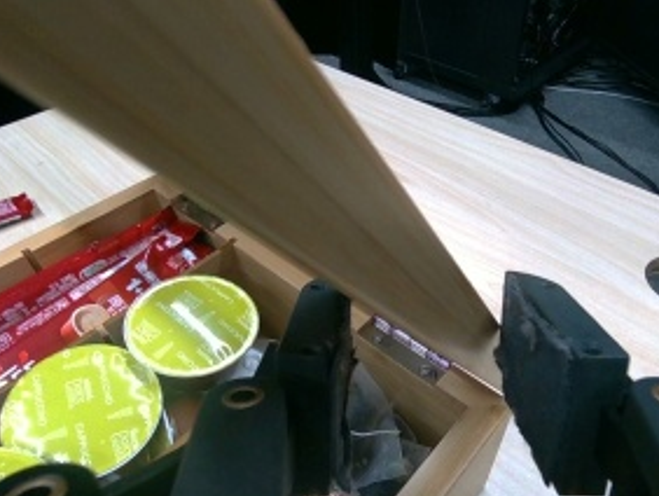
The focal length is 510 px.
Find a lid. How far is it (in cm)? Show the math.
Position in the image: (82, 412)
Edge pixels: (16, 384), (158, 425)
Size in pixels = √((158 - 16)² + (425 - 384)²) = 148 px
Actual size ≈ 5.4 cm
Depth = focal length × actual size / size in pixels = 510 × 5.4 / 148 = 18.6 cm
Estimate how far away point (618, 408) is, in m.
0.07
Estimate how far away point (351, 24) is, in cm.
161.8
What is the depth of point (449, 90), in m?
1.87
